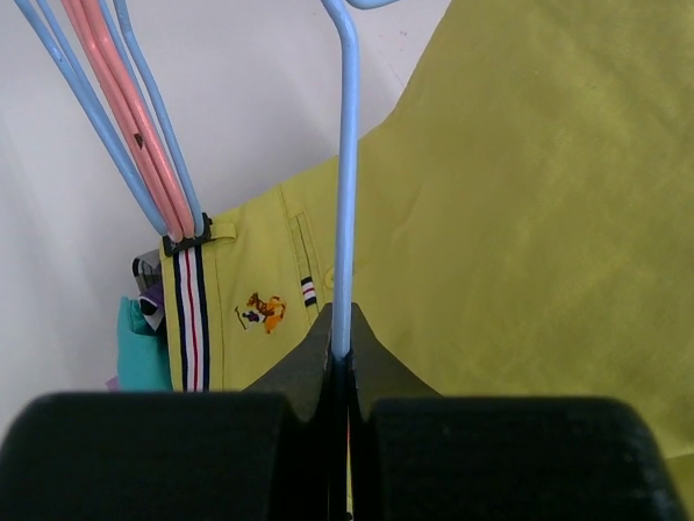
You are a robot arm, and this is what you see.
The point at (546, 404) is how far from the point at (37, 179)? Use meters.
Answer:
approx 0.521 m
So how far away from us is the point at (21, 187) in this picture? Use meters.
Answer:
It's roughly 0.433 m from the lens.
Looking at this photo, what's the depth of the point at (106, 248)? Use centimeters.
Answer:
It's about 44.1 cm away.
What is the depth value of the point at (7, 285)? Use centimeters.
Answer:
That's 41.1 cm.
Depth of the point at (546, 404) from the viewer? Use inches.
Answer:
Maybe 1.3 in.
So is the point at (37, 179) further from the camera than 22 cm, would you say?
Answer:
yep
